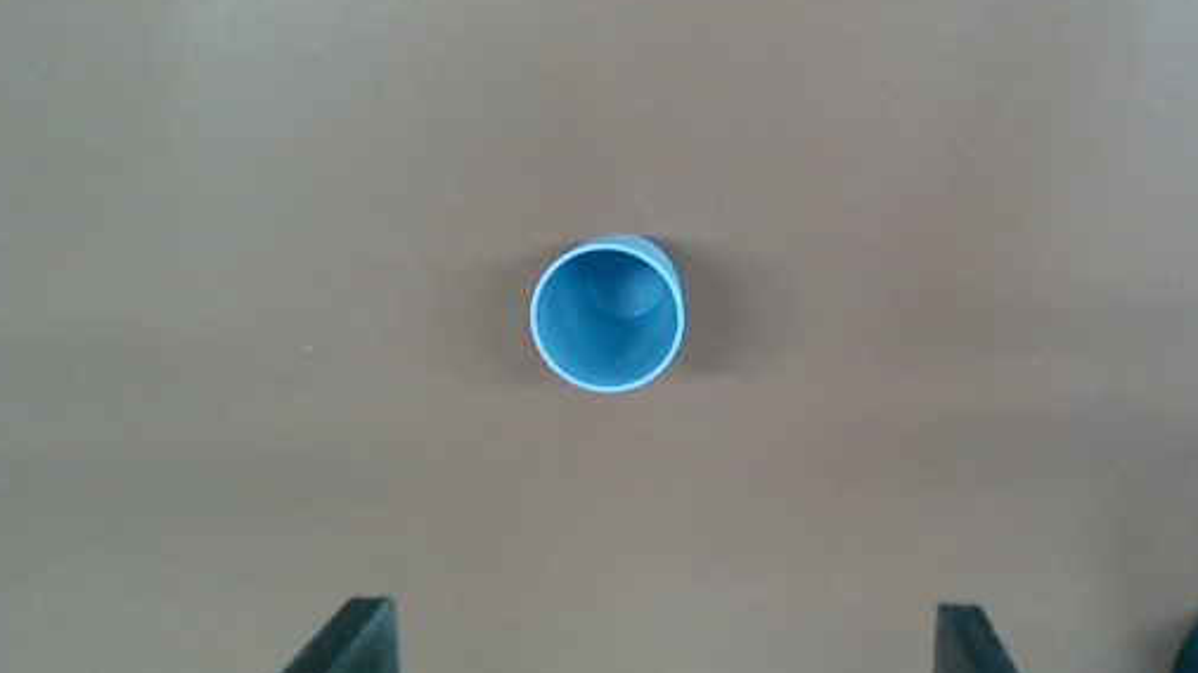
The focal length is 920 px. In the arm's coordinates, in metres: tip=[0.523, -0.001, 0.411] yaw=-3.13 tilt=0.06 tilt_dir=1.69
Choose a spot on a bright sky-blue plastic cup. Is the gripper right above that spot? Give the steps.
Bright sky-blue plastic cup: pixel (604, 306)
Where the gripper would land: (706, 270)
Offset right in the image ≈ -0.063 m
Offset up in the image ≈ -0.020 m
Image right, in the arm's axes = (cos(yaw), sin(yaw)) = (cos(-3.13), sin(-3.13)) = (-1.000, -0.012)
Image up, in the arm's axes = (-sin(yaw), cos(yaw)) = (0.012, -1.000)
Move = offset right × image right + offset up × image up = -0.063 × (-1.000, -0.012) + (-0.020) × (0.012, -1.000) = (0.063, 0.021) m
Target = tip + move = (0.523, -0.001) + (0.063, 0.021) = (0.586, 0.020) m
Distance to move = √(0.063² + 0.021²) = 0.066 m
Lined up (within 0.02 m)? 0.066 ≥ 0.02, so no
